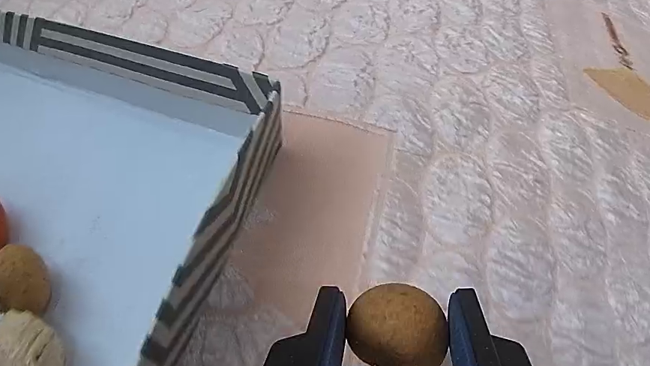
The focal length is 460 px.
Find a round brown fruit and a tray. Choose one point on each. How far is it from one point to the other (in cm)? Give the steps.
Round brown fruit: at (398, 331), depth ≈ 11.0 cm
Tray: at (127, 159), depth ≈ 15.9 cm
Offset across the image ≈ 11.5 cm
Depth offset = 15.9 - 11.0 = 4.9 cm
Distance = sqrt(offset across the image^2 + depth offset^2) = sqrt(11.5^2 + 4.9^2) = 12.5 cm
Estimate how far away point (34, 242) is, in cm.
13.3
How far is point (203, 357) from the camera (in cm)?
13.1
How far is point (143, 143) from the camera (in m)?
0.164
